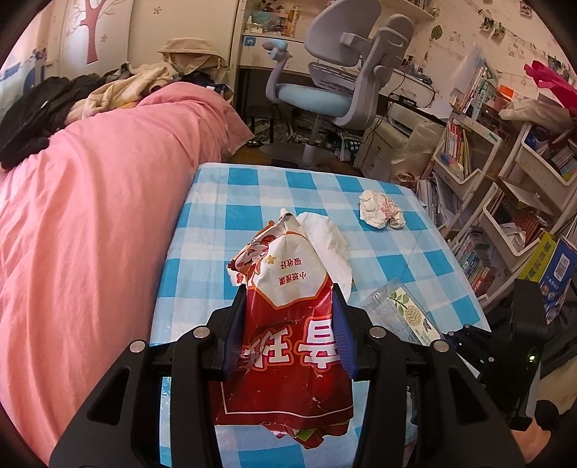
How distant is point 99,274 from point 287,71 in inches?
47.80

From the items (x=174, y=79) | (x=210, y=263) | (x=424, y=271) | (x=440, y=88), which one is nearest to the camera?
(x=210, y=263)

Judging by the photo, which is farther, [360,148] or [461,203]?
[360,148]

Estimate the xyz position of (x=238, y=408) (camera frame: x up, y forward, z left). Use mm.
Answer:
(-78, 75, 22)

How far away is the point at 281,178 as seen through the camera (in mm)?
420

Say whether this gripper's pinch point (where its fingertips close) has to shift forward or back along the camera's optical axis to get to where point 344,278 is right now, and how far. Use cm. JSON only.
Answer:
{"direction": "forward", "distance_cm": 13.3}

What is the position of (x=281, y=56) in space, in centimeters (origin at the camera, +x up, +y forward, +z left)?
(58.3, 55.5, 1.8)

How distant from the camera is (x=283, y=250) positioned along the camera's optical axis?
0.104 m

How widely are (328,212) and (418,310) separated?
23.0 cm

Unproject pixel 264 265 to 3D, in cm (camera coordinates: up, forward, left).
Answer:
(-1.4, 10.1, 1.0)

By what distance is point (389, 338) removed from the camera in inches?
2.75

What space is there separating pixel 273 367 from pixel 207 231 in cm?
23.7

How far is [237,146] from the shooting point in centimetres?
72.0

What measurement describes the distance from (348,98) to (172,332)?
769 millimetres

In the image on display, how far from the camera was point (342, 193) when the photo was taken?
0.424 meters

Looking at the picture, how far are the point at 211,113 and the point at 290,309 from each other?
0.662 metres

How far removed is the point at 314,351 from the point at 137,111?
25.95 inches

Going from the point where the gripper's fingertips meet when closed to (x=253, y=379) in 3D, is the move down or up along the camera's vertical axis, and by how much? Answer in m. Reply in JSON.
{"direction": "down", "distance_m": 0.034}

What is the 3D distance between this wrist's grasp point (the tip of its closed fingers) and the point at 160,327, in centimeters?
15.6

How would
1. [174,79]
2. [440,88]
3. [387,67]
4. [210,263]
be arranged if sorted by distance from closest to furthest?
[210,263] < [387,67] < [174,79] < [440,88]

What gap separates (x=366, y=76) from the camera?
1.710 feet

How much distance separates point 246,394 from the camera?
0.264 ft

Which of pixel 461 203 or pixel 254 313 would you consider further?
pixel 461 203

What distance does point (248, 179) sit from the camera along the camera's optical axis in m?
0.396

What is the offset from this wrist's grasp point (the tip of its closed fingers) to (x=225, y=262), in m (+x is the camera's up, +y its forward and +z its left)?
(0.000, 0.136, 0.076)

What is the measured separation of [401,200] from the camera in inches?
17.64

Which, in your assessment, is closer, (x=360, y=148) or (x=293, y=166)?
(x=293, y=166)
